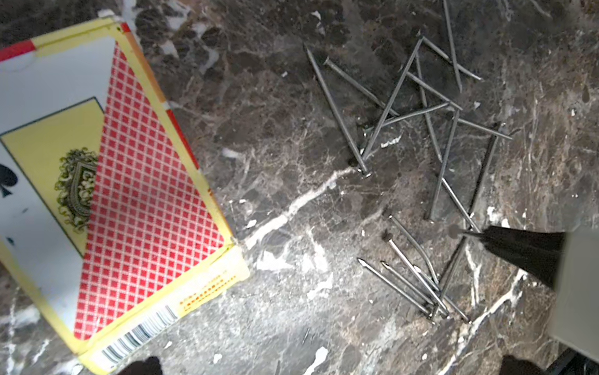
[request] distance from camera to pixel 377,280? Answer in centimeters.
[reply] 21.7 cm
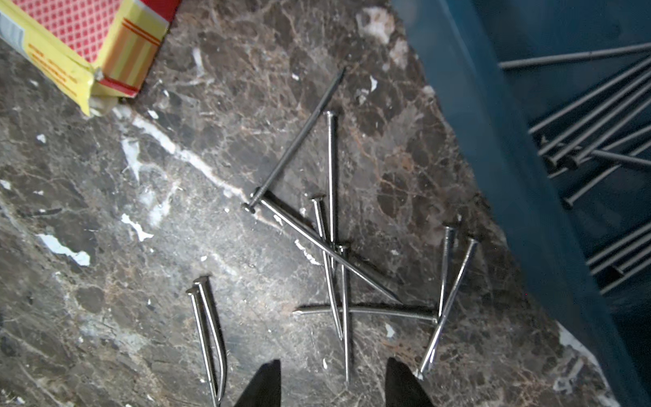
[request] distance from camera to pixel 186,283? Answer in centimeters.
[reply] 14.7 cm
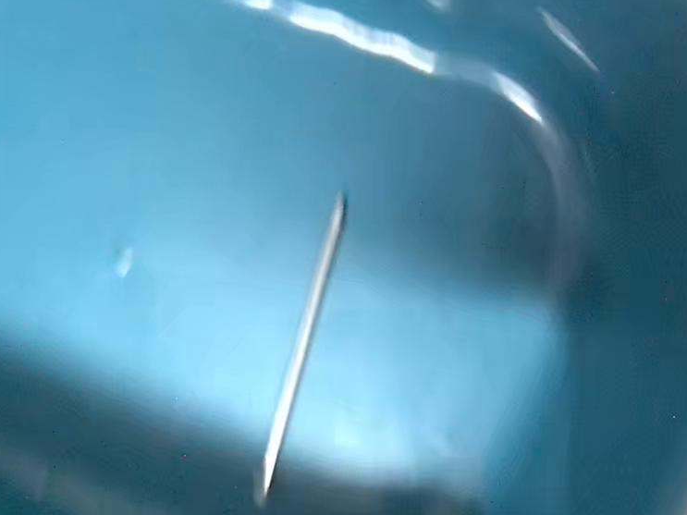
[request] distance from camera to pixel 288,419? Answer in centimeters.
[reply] 16.4 cm
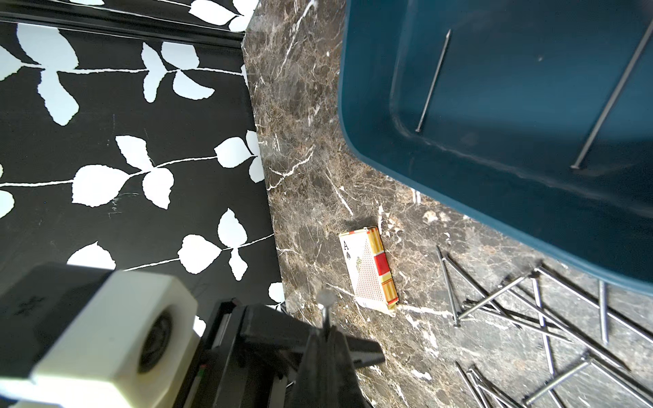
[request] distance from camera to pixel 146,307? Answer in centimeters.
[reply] 7.2 cm
